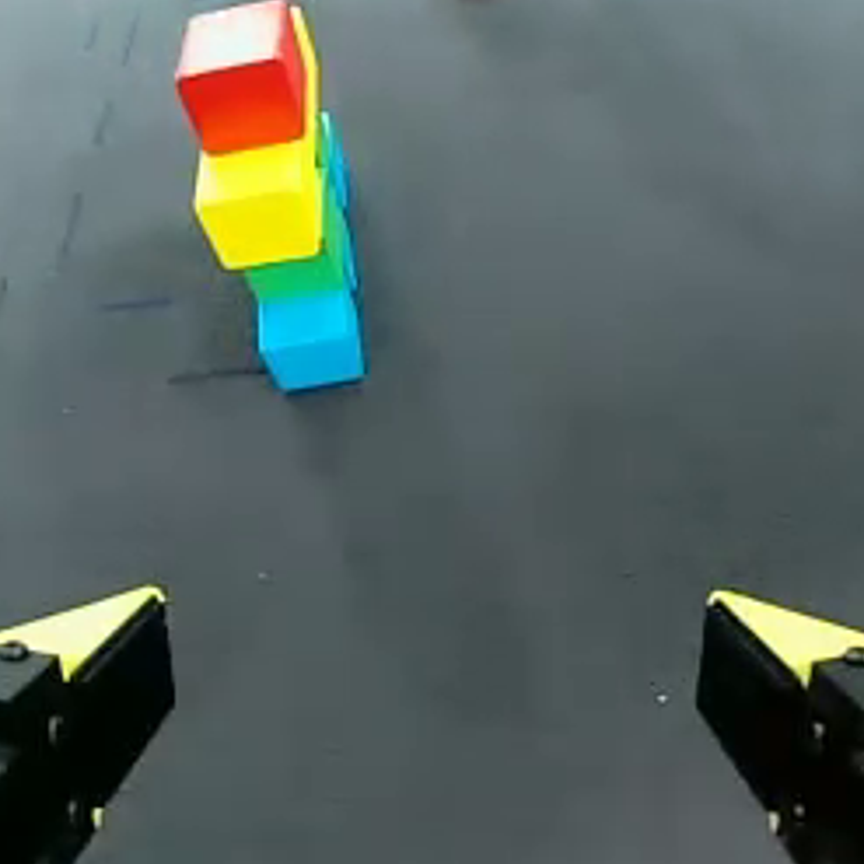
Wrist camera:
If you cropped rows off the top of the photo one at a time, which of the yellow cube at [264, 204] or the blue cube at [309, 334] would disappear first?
The yellow cube
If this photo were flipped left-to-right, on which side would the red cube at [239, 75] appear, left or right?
Right
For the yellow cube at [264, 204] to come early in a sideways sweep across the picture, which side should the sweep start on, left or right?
Left
